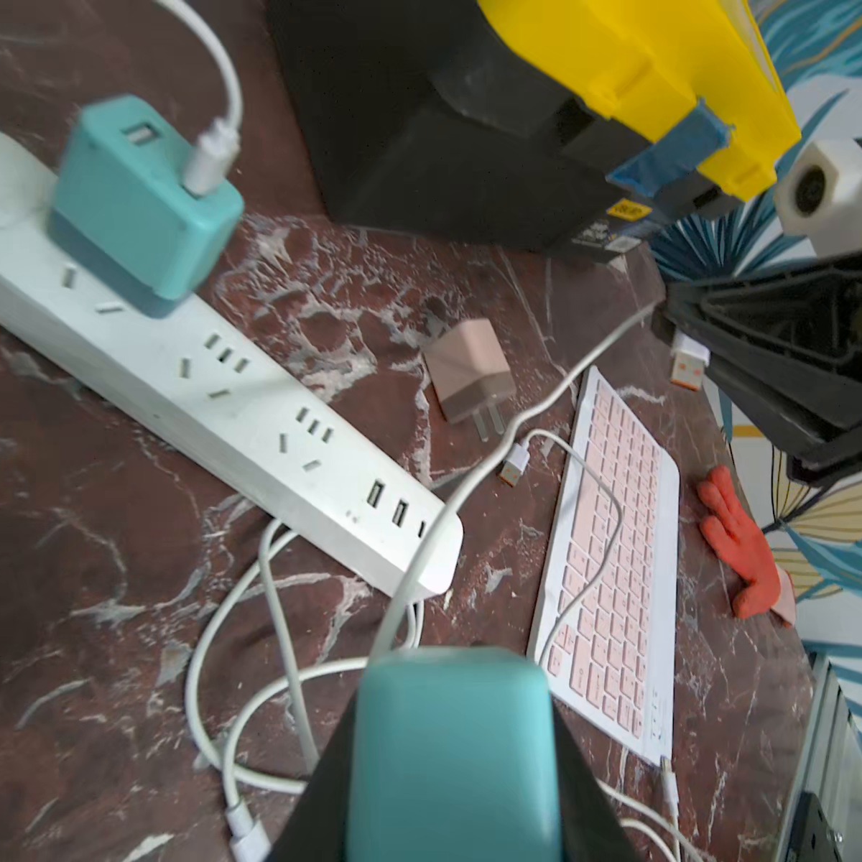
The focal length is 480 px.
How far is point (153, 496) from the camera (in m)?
0.176
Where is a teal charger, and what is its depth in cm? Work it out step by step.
Position in the image: (150, 235)
Edges: (85, 267), (187, 141)
Span in the image = sqrt((187 - 85)^2 + (267 - 141)^2) = 162 px
Real span ≈ 5.0 cm
Distance = focal length * real span / span in the image = 480 * 5.0 / 162 = 14.8 cm
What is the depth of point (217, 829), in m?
0.161
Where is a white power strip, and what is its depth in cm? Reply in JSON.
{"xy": [179, 369], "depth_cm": 16.7}
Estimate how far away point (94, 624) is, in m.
0.155
